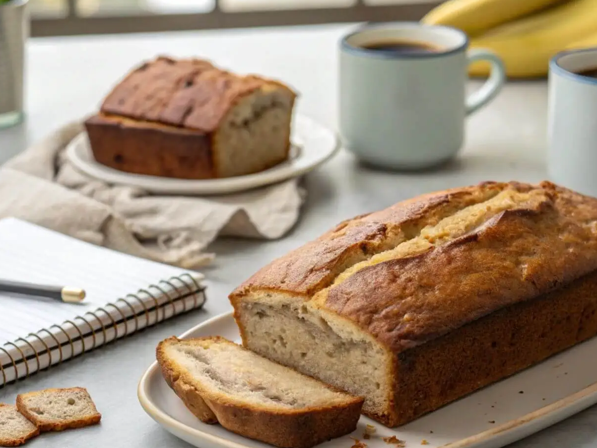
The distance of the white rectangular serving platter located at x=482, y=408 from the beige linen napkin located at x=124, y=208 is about 32.3 cm.
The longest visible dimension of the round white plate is 16.6 cm.
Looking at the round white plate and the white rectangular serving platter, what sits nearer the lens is the white rectangular serving platter.
